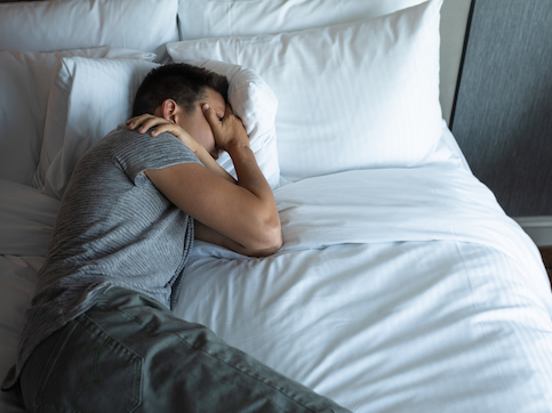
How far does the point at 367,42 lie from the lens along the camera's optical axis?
4.31 feet

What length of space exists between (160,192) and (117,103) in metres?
0.41

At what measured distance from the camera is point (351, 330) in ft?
2.71

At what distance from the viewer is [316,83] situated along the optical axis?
4.26 feet

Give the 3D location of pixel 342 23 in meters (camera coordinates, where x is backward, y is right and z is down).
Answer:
(-1.44, 0.21, -0.57)

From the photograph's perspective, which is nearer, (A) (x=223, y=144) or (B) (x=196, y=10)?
(A) (x=223, y=144)

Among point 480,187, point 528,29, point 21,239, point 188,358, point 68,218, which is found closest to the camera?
point 188,358

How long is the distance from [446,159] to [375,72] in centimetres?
35

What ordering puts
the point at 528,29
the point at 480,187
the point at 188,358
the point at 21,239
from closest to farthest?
1. the point at 188,358
2. the point at 21,239
3. the point at 480,187
4. the point at 528,29

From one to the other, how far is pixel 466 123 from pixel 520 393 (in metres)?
1.16

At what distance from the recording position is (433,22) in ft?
4.35

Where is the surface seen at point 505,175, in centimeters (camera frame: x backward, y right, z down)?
(-176, 87, -12)

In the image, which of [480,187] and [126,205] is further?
[480,187]

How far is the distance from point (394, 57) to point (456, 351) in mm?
839

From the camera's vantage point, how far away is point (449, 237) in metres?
1.01

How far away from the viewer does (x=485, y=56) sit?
5.06 ft

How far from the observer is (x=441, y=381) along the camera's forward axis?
0.74m

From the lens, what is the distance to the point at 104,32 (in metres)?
1.42

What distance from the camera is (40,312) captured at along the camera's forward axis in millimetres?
765

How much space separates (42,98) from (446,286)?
3.87 feet

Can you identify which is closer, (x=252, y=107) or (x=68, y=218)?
(x=68, y=218)

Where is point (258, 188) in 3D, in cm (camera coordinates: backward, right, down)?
(-100, -4, -4)

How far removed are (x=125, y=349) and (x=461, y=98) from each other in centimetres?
141
